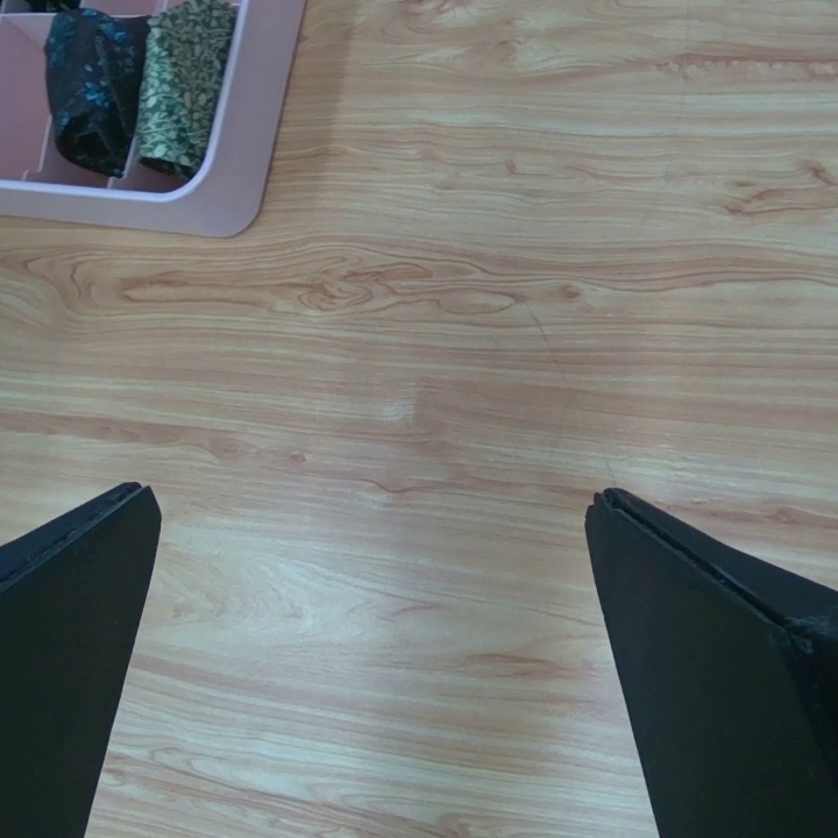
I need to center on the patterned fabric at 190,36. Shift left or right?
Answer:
left
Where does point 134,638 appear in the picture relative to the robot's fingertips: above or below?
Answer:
below
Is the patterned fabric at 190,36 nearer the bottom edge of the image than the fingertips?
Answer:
no
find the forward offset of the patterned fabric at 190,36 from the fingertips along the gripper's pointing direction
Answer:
~317mm
